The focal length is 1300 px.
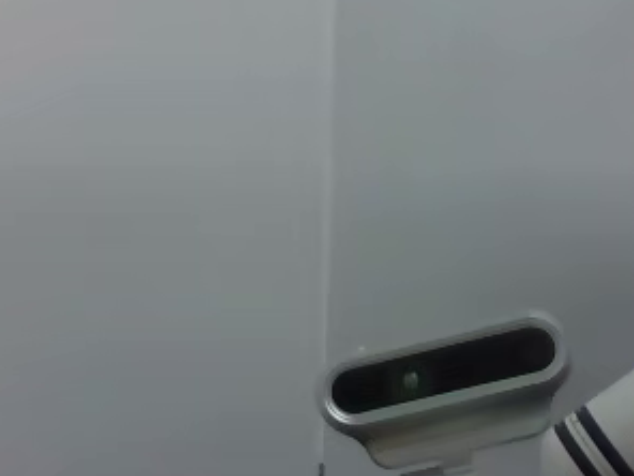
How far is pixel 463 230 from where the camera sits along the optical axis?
1.456 m

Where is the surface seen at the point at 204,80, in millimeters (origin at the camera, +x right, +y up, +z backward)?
(-77, 108, -892)

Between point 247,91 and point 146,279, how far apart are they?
14.7cm

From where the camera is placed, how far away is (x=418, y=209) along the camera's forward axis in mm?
1450

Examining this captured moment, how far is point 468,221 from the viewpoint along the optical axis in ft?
4.780

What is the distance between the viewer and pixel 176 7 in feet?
2.921

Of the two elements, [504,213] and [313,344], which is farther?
[504,213]

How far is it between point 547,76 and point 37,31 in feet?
2.429

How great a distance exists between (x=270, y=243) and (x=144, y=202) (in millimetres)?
91

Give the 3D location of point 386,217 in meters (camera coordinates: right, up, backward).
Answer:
(0.076, 0.022, -1.442)

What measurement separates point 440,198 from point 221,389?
616mm

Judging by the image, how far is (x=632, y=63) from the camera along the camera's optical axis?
1.486m

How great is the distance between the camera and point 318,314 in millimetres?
900

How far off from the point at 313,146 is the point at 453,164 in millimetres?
572

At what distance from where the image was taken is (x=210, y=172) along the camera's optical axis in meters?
0.892

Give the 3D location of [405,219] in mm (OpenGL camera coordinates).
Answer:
(97, 20, -1447)

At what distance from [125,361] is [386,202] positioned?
0.607 m

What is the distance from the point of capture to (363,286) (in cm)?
143.6

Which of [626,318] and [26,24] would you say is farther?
[626,318]

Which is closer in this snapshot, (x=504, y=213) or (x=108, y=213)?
(x=108, y=213)

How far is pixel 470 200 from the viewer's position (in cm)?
145.4
